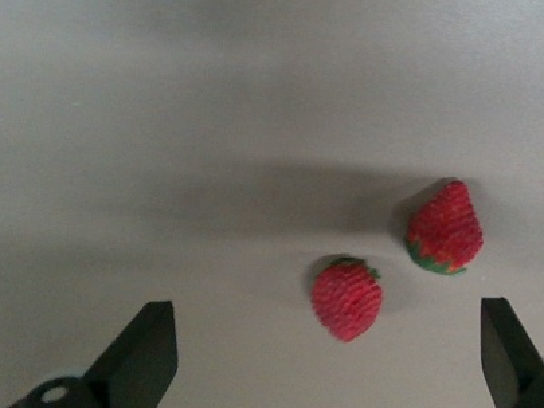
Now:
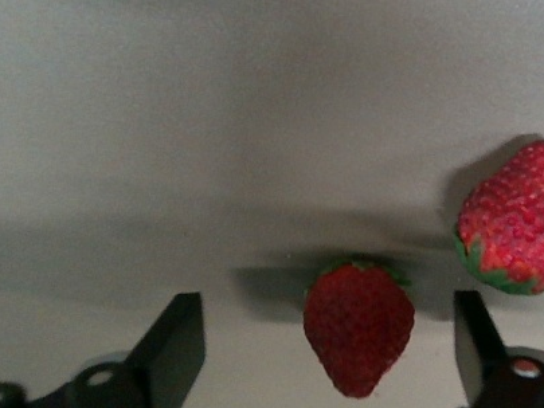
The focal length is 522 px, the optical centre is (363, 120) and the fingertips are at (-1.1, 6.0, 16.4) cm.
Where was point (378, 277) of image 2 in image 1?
[358, 269]
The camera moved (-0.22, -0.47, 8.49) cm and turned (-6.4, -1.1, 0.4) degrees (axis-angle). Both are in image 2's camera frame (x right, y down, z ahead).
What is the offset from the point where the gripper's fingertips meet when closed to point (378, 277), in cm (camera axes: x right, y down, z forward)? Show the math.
Same point in image 1: (358, 269)
Lens distortion: small
With the camera's turn undone = (358, 269) rotated by (6.4, 1.1, -0.4) degrees = (369, 208)
Disparity in y = 208 - 277 = -69 px
Pixels from centre = 208 - 120 = 88 px
Depth = (focal length * move down - pixels from centre * move ahead) / disparity = (522 * (-0.47) - 88 * 8.49) / (-69) = (-245.34 - 747.12) / (-69) = -992.46 / (-69) = 14.4 cm
Right of the camera = (x - centre x) * depth / focal length = (378 - 363) * 14.4 / 522 = 0.4 cm
Down from the camera = (y - centre y) * depth / focal length = (277 - 120) * 14.4 / 522 = 4.3 cm
Offset = (right, down, depth) - fingertips = (0.4, 4.3, 14.4) - (-1.1, 6.0, 16.4) = (1.5, -1.7, -2.0) cm
Between the fingers? no
